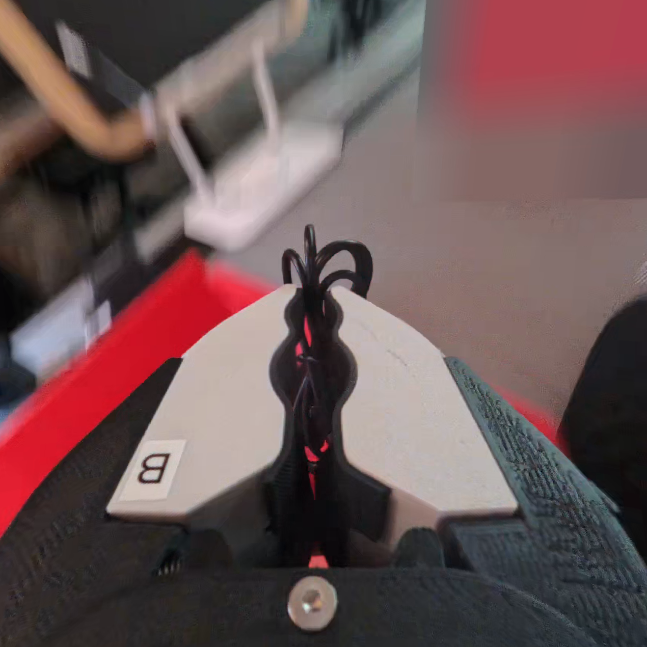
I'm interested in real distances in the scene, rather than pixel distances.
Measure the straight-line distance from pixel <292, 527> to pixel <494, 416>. 56 mm
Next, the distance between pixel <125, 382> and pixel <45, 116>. 1553 mm
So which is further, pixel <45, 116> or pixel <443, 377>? Pixel <45, 116>
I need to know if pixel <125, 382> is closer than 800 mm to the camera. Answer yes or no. Yes
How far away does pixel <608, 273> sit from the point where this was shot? 310 mm
